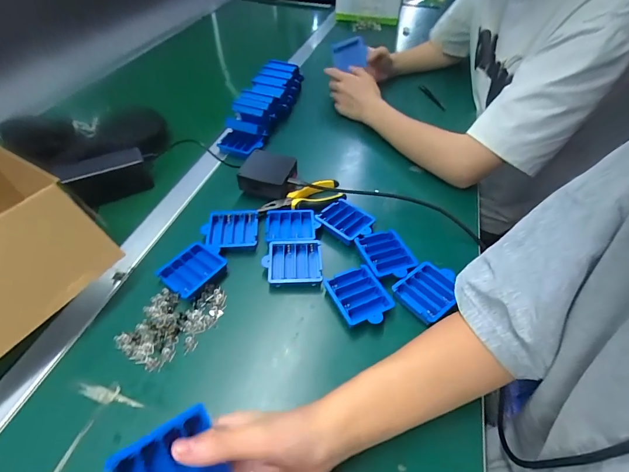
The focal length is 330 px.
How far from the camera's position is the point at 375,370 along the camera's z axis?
308 millimetres

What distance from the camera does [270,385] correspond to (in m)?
0.36

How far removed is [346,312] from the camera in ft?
1.29

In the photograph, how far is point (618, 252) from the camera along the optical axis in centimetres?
21.4

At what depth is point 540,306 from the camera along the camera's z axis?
26.5 centimetres

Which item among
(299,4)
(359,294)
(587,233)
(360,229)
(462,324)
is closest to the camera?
(587,233)

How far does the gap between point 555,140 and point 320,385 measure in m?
0.48

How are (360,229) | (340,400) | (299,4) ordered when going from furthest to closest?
(299,4) > (360,229) > (340,400)

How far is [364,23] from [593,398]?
1147mm

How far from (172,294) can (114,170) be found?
0.24 meters

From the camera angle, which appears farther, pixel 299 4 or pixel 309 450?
pixel 299 4

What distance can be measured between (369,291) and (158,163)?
0.40 metres

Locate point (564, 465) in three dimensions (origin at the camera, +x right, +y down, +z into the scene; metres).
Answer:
(0.181, 0.166, 0.241)

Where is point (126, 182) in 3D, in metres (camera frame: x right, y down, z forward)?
(-0.307, -0.087, 0.543)

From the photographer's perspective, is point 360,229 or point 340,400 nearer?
point 340,400

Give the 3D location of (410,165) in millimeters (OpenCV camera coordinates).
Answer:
(171, -126, 597)

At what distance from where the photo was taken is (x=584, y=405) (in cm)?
22.4

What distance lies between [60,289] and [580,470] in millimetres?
483

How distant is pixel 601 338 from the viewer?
0.23 meters

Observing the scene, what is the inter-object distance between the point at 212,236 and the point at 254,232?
0.194ft

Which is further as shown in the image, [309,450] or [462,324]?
[462,324]

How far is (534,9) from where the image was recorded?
515 millimetres

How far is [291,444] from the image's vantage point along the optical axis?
0.841 ft
